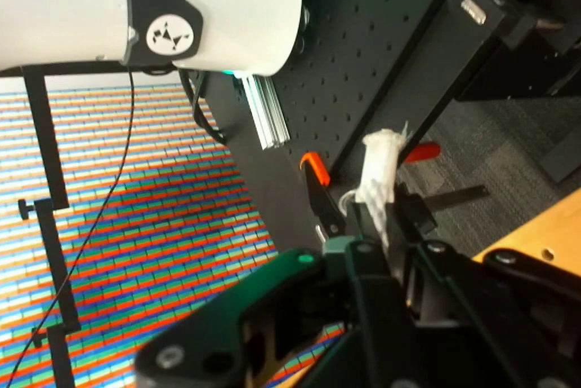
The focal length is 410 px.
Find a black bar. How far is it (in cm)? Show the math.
Position in the image: (43, 205)
Edges: (42, 199), (72, 331)
Span in the image = sqrt((72 - 42)^2 + (331 - 199)^2) = 135 px
True span: about 24.7 cm
Depth = focal length * true span / span in the image = 410 * 24.7 / 135 = 75.0 cm
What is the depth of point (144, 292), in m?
1.122
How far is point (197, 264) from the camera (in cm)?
121.6
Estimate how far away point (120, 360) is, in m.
1.011
